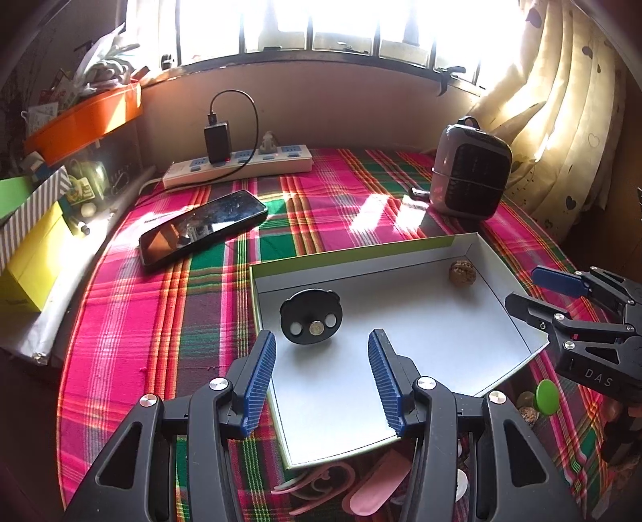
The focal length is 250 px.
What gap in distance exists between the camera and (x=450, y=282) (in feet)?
0.755

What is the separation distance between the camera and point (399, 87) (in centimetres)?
41.1

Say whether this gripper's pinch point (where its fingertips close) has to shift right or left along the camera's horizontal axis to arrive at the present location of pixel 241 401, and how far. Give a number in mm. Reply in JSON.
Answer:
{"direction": "left", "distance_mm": 26}

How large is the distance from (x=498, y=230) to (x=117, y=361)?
512 mm

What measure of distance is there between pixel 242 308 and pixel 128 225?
25.6 cm

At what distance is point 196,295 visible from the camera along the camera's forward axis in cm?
20.9

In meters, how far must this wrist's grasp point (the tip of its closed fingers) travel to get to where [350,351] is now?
0.059

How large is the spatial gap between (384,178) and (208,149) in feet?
0.986

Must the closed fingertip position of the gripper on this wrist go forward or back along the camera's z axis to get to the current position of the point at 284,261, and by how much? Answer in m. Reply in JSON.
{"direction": "forward", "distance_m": 0.063}

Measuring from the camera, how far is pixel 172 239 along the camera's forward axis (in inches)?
9.63

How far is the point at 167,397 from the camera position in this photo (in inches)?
5.61

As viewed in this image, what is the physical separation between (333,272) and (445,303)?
112 mm

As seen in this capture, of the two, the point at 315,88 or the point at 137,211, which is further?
the point at 315,88

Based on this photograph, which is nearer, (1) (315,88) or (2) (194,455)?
(2) (194,455)

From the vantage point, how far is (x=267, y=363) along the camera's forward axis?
0.327 feet

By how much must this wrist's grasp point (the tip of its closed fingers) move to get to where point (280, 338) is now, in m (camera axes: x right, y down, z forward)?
(-0.031, 0.016, 0.052)

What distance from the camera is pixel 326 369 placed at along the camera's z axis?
168 millimetres

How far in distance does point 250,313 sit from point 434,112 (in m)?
0.585

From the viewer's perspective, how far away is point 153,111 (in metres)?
0.362

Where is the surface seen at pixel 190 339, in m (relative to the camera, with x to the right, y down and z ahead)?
(-0.107, 0.055, 0.178)

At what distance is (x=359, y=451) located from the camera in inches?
3.97

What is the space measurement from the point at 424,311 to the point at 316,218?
0.165m

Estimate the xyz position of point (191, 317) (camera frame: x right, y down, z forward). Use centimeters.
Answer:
(-11.3, 3.9, 19.3)

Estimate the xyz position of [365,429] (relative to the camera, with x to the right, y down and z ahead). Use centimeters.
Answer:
(2.9, 10.4, 13.9)

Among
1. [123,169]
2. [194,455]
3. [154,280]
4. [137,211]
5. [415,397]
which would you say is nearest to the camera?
[194,455]

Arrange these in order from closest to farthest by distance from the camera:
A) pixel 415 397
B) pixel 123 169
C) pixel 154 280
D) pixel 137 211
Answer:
pixel 415 397 < pixel 154 280 < pixel 137 211 < pixel 123 169

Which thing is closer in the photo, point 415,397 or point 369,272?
point 415,397
